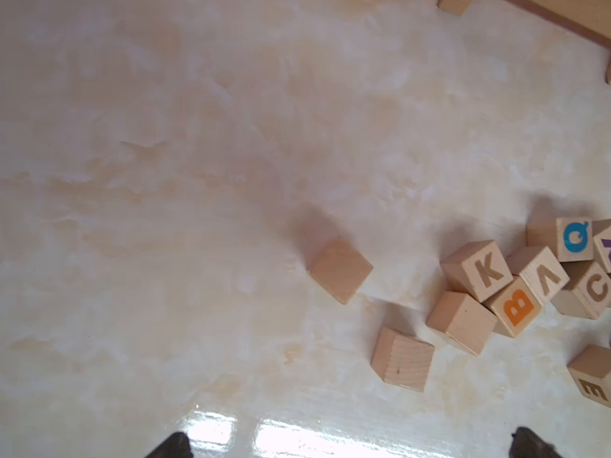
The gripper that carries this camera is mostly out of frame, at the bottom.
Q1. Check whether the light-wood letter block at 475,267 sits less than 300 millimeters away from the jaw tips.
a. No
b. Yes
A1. b

